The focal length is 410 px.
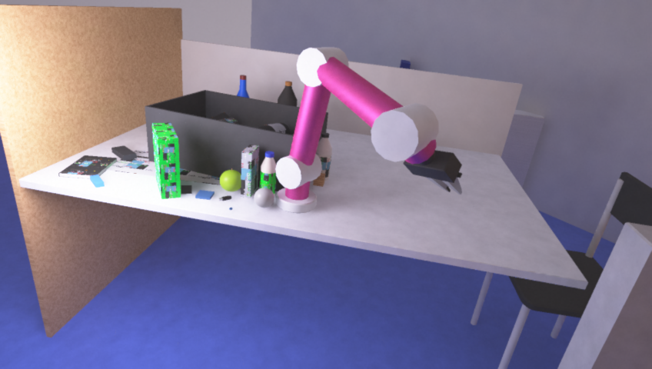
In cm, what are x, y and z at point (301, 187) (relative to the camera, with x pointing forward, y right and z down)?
(134.0, -8.2, 0.9)

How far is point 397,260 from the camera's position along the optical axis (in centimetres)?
239.2

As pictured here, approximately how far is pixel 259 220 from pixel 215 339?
734 mm

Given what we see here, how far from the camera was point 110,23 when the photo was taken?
166.5 centimetres

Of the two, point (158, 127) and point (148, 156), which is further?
point (148, 156)

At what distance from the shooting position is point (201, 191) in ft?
4.584

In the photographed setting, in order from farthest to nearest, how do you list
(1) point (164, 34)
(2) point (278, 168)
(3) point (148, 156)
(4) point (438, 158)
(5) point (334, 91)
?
1. (1) point (164, 34)
2. (3) point (148, 156)
3. (2) point (278, 168)
4. (5) point (334, 91)
5. (4) point (438, 158)

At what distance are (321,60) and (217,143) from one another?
55.9 cm

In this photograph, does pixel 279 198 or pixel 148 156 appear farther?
pixel 148 156

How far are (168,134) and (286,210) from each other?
0.448 meters

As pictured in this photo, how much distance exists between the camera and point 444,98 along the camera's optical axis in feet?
6.970

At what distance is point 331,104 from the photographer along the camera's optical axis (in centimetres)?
223.4

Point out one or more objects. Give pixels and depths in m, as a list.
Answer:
- ball (264, 197): 1.319 m
- box (249, 171): 1.368 m
- bottle (324, 154): 1.567 m

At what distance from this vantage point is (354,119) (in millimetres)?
2247

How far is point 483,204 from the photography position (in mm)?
1578

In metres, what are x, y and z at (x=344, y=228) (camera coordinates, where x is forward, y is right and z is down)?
(1.289, 0.060, 0.140)

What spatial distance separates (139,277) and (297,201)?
3.744ft

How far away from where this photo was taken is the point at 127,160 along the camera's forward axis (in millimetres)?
1593
